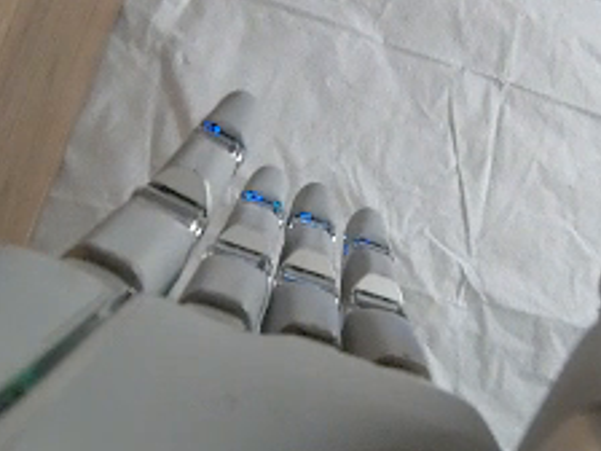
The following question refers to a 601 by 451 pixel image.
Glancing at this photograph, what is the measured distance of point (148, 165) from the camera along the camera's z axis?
512mm

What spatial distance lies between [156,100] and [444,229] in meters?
0.269

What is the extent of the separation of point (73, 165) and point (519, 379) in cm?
42.5

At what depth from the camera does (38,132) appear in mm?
444

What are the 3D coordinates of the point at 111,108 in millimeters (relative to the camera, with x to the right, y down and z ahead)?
(-149, -90, 515)

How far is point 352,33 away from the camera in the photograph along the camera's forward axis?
54.2 cm

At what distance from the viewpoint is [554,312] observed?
0.547 metres

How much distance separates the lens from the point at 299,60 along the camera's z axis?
53.4cm

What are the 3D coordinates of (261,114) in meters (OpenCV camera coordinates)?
(-0.030, -0.091, 0.525)

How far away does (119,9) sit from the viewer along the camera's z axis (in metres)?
0.516

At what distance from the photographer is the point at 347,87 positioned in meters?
0.538

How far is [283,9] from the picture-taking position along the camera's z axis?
1.759ft

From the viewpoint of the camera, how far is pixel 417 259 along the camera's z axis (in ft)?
1.745

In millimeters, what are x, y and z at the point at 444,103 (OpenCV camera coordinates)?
(138, -108, 546)
